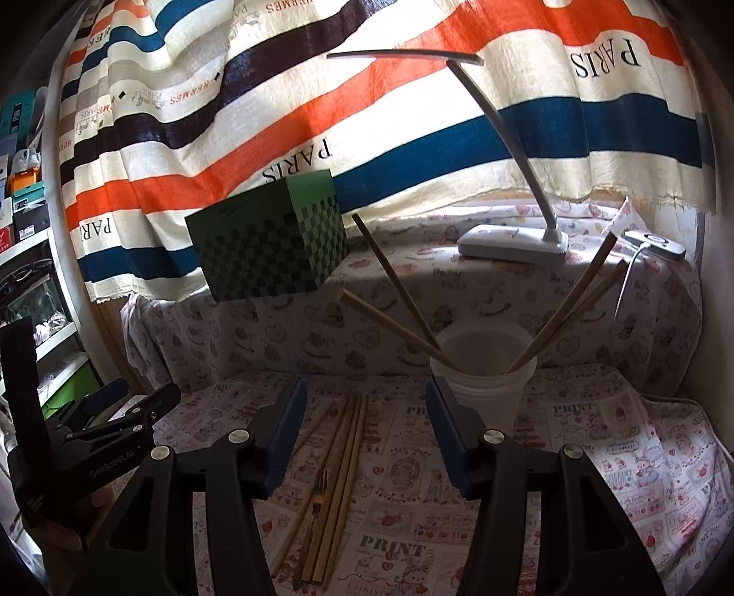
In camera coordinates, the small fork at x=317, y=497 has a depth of 223 millimetres.
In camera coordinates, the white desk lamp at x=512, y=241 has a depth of 272 millimetres.
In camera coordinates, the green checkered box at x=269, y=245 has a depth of 298 millimetres.
